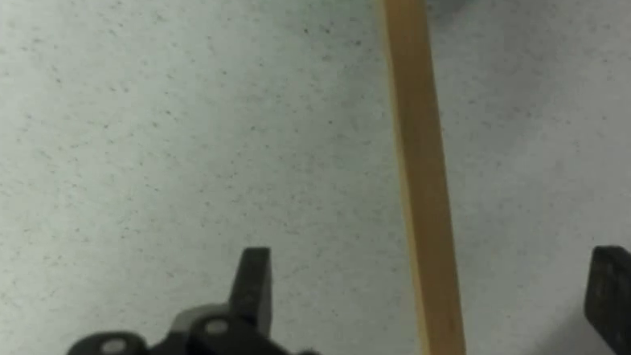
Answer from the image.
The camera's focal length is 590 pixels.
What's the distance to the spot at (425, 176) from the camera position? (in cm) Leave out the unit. 19.0
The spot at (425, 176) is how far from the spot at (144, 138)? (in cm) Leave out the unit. 17.7
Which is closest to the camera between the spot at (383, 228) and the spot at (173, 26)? spot at (173, 26)
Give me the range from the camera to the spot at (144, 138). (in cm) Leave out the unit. 31.3
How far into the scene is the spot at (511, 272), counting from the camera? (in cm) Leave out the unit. 41.0
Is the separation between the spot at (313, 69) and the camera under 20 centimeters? nope
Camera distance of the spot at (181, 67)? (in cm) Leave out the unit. 29.8
